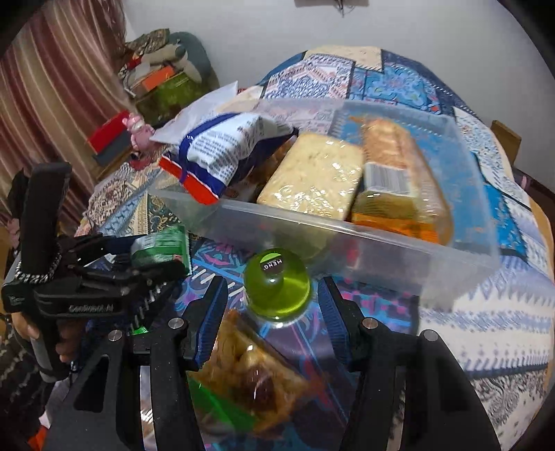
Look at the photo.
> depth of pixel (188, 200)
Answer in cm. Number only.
14.0
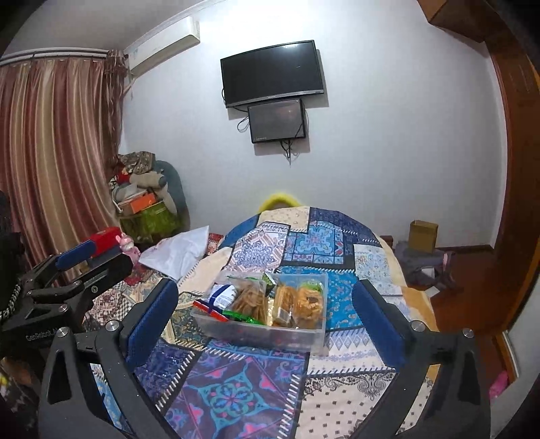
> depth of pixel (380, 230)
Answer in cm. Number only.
144.5
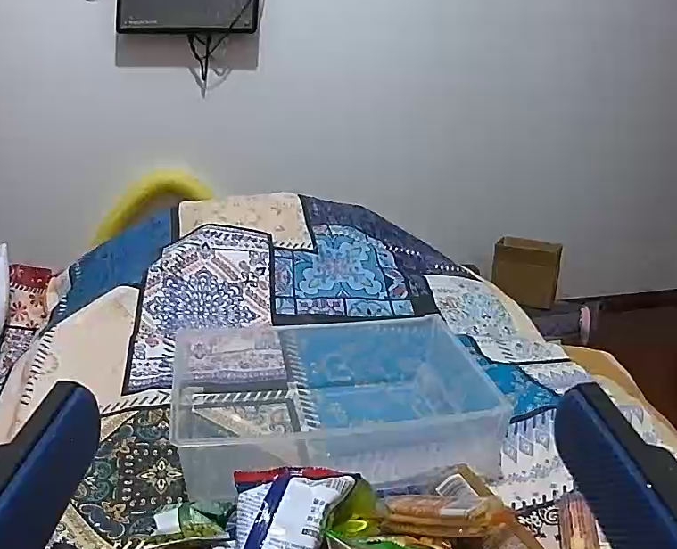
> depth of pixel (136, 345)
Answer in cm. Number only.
58.1
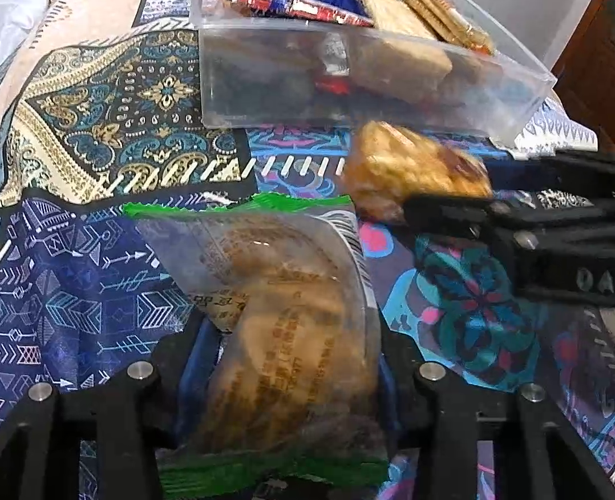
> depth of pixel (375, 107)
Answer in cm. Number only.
19.8
